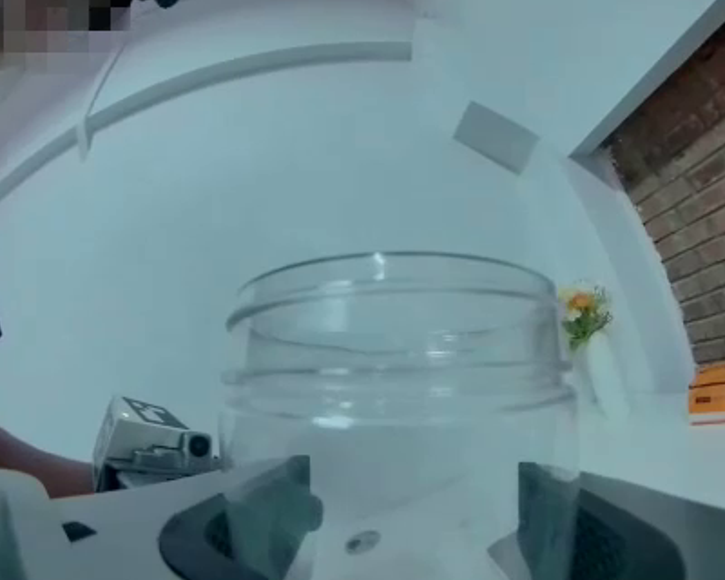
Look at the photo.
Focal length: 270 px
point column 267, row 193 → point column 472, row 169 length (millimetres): 554
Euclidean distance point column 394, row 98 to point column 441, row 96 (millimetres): 151
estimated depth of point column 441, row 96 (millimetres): 773
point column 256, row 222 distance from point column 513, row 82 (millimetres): 839
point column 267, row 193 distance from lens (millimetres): 679
